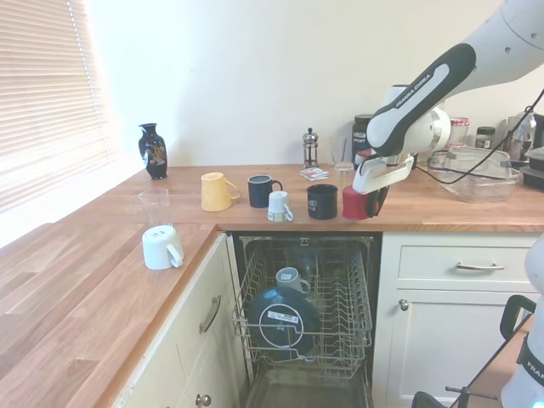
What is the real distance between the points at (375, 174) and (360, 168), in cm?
5.1
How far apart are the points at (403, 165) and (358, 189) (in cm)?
16.5
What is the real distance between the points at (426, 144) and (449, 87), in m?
0.16
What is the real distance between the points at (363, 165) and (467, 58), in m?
0.32
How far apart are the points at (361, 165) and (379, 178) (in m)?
0.08
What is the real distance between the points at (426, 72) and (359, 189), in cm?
31.3
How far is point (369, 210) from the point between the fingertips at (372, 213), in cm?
2.0
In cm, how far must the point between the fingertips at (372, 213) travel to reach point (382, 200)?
4.9
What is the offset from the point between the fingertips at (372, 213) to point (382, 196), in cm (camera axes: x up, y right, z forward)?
4.7, 1.9, -3.0
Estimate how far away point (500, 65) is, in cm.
51.2
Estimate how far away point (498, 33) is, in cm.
49.9
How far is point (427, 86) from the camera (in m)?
0.58
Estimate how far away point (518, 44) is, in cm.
48.6
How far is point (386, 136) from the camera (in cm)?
66.4
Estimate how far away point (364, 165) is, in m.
0.80
